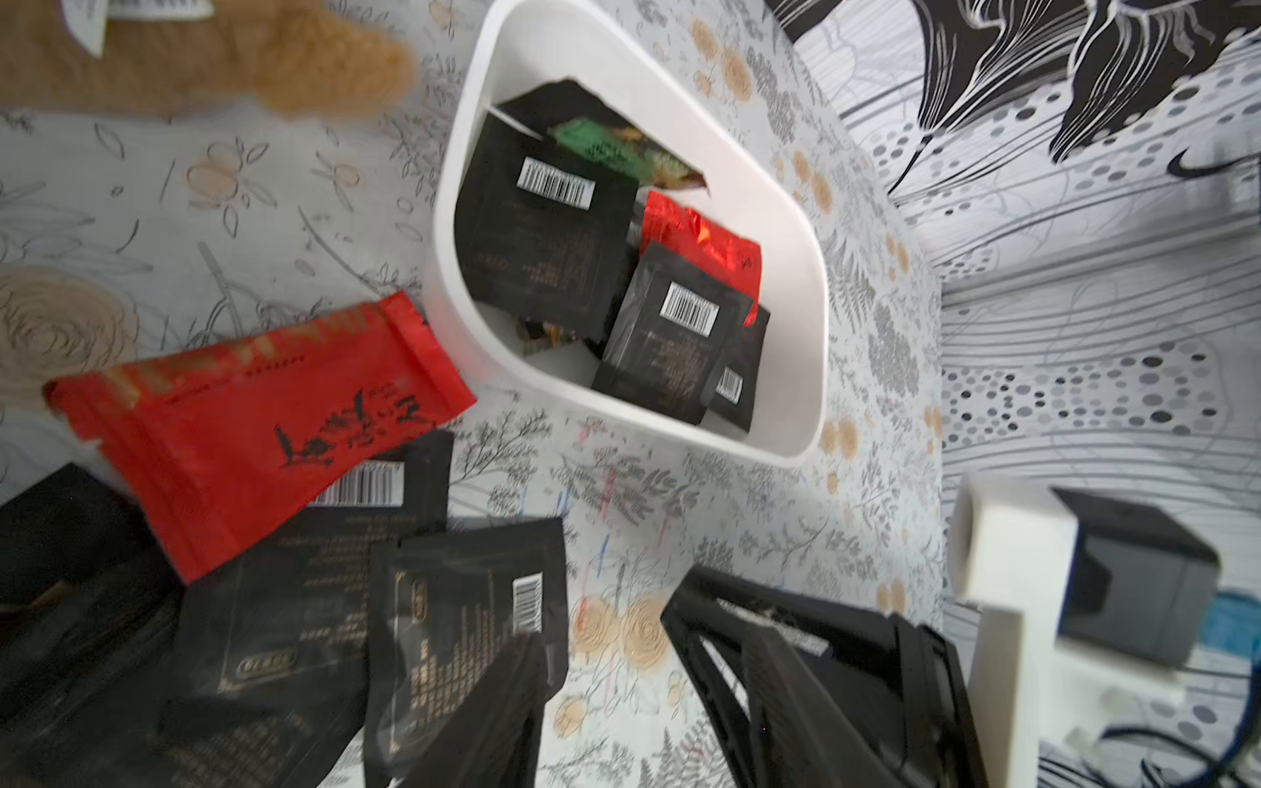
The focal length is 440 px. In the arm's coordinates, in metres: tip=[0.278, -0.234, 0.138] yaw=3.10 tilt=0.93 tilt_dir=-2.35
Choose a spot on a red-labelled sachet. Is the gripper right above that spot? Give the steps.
Red-labelled sachet: at (230, 428)
Going straight down, the gripper lands at: (451, 569)
Gap right in the picture ~ -0.071 m
Gap up in the picture ~ 0.047 m
Picture right, in the arm's axes = (cos(yaw), sin(yaw)) = (cos(3.10), sin(3.10)) = (-0.999, 0.042)
Picture up, in the arm's axes = (-sin(yaw), cos(yaw)) = (-0.042, -0.999)
Move = gap right * picture right + gap up * picture up = -0.071 * (-0.999, 0.042) + 0.047 * (-0.042, -0.999) = (0.069, -0.050) m
New position = tip + move = (0.278, -0.234) + (0.069, -0.050) = (0.347, -0.284) m
Length of the move = sqrt(0.069**2 + (-0.050)**2) = 0.085 m
Lined up (within 0.02 m)? 0.085 >= 0.02, so no
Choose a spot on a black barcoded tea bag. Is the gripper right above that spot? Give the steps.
Black barcoded tea bag: at (680, 316)
Going straight down, the gripper lands at: (451, 569)
Gap right in the picture ~ 0.102 m
Gap up in the picture ~ 0.113 m
Picture right, in the arm's axes = (cos(yaw), sin(yaw)) = (cos(3.10), sin(3.10)) = (-0.999, 0.042)
Picture up, in the arm's axes = (-sin(yaw), cos(yaw)) = (-0.042, -0.999)
Move = gap right * picture right + gap up * picture up = 0.102 * (-0.999, 0.042) + 0.113 * (-0.042, -0.999) = (-0.107, -0.109) m
New position = tip + move = (0.278, -0.234) + (-0.107, -0.109) = (0.171, -0.343) m
Length of the move = sqrt((-0.107)**2 + (-0.109)**2) = 0.153 m
Lined up (within 0.02 m)? 0.153 >= 0.02, so no
